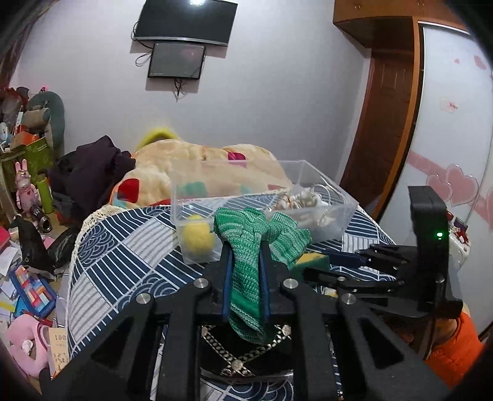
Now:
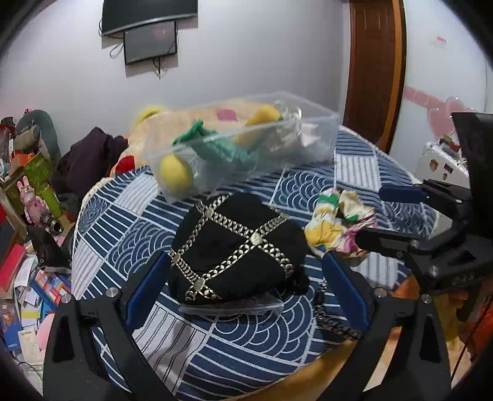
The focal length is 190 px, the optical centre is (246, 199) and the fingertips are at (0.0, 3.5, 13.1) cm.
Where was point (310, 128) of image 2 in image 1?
[330, 210]
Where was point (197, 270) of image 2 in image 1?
[234, 352]
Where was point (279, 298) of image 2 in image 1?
[290, 370]
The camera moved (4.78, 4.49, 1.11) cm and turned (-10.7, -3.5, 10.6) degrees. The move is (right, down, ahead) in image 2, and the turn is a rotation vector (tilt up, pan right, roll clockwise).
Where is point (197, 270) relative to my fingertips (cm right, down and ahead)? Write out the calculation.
Match in image 1: (234, 352)
Lens distortion: too large to triangulate
Depth ≈ 11.5 cm
Right of the camera ≈ -3.2 cm
Down from the camera ≈ 4.6 cm
Offset = (right, down, depth) − fingertips = (-3.2, 4.6, 11.5) − (0.0, 3.5, 13.1) = (-3.2, 1.1, -1.6) cm
Between the fingers? maybe
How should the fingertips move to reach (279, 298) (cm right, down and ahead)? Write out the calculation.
Match in image 1: (290, 370)
Lens distortion: too large to triangulate
Depth ≈ 12.7 cm
Right of the camera ≈ 2.5 cm
Down from the camera ≈ 7.4 cm
Offset = (right, down, depth) − fingertips = (2.5, 7.4, 12.7) − (0.0, 3.5, 13.1) = (2.5, 3.9, -0.4) cm
Between the fingers? no
